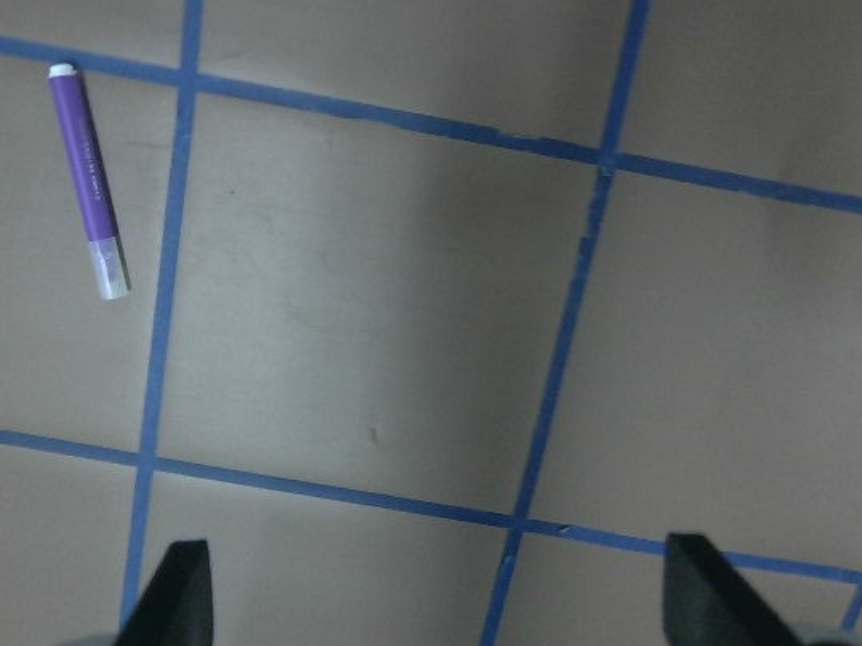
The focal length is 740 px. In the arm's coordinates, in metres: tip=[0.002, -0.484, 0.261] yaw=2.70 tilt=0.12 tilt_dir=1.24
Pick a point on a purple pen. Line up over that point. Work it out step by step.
Purple pen: pixel (67, 83)
Spot straight below the gripper: (392, 271)
Gap right in the picture ≈ -0.178 m
Gap up in the picture ≈ 0.113 m
Picture right, in the arm's axes = (cos(yaw), sin(yaw)) = (cos(2.70), sin(2.70)) = (-0.904, 0.427)
Picture up, in the arm's axes = (-sin(yaw), cos(yaw)) = (-0.427, -0.904)
Move = gap right × picture right + gap up × picture up = -0.178 × (-0.904, 0.427) + 0.113 × (-0.427, -0.904) = (0.113, -0.178) m
Target = tip + move = (0.002, -0.484) + (0.113, -0.178) = (0.115, -0.662) m
Distance to move = √(0.113² + (-0.178)²) = 0.211 m
Lined up before moving (within 0.02 m)? 0.211 ≥ 0.02, so no
